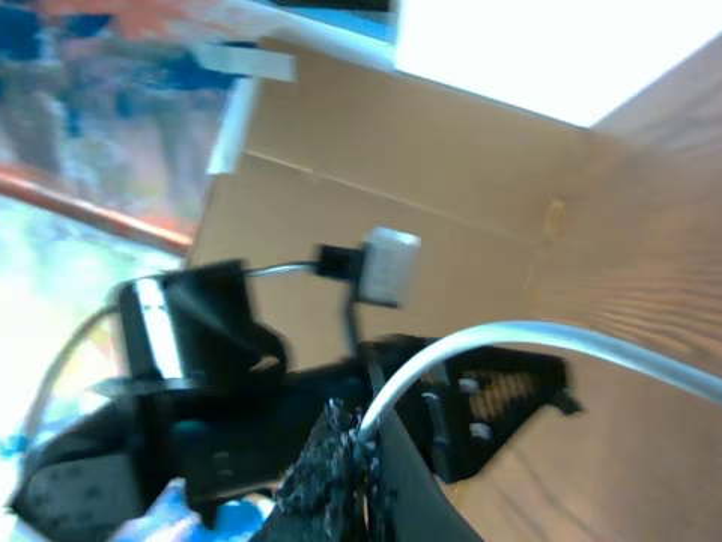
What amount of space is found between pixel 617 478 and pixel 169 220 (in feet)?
2.535

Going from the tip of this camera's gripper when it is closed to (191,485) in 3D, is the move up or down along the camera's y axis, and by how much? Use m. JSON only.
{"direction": "down", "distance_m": 0.070}

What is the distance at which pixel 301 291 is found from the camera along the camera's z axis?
86.3 cm

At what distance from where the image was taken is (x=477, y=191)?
0.861 meters

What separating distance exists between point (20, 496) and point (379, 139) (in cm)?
74.8

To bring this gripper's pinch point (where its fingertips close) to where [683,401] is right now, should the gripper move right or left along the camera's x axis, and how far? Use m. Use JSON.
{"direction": "right", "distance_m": 0.263}

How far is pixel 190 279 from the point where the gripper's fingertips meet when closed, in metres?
0.167

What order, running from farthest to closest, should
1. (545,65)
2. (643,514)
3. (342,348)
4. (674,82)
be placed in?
(342,348)
(545,65)
(674,82)
(643,514)

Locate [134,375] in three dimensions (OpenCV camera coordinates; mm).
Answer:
(-114, 53, 242)

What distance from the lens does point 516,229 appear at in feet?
2.818

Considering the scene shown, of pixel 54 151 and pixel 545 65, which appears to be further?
pixel 54 151

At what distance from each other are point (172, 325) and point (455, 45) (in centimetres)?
66.8

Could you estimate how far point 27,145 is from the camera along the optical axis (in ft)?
2.898

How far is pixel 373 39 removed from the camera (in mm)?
867

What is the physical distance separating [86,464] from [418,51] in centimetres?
75.7

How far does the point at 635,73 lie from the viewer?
2.138 ft

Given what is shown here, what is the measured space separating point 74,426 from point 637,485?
17.03 inches

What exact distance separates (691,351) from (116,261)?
861mm

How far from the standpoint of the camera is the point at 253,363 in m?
0.248

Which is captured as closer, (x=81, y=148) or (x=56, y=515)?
(x=56, y=515)

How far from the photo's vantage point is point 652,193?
558 mm

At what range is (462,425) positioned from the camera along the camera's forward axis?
22.6 cm

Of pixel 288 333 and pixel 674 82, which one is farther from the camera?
pixel 288 333

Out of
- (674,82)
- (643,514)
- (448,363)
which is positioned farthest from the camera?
(674,82)

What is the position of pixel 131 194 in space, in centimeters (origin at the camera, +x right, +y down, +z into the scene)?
(-42.1, -13.9, 87.7)

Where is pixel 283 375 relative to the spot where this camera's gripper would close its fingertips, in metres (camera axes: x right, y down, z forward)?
(-0.038, 0.022, 0.167)

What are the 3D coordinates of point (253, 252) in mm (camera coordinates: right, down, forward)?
(-193, -34, 868)
